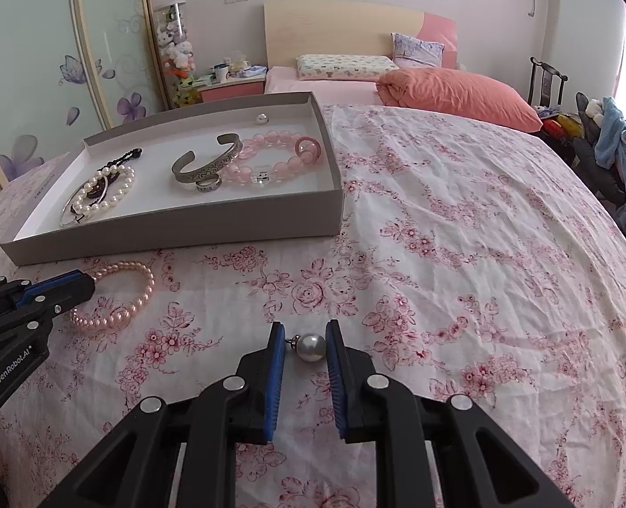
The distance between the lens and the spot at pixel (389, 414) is 59 mm.
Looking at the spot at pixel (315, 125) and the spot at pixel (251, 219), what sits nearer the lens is the spot at pixel (251, 219).
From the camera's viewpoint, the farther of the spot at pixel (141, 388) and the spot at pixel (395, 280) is the spot at pixel (395, 280).
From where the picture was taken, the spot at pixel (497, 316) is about 130 mm away.
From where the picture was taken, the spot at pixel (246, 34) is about 1507 mm away.
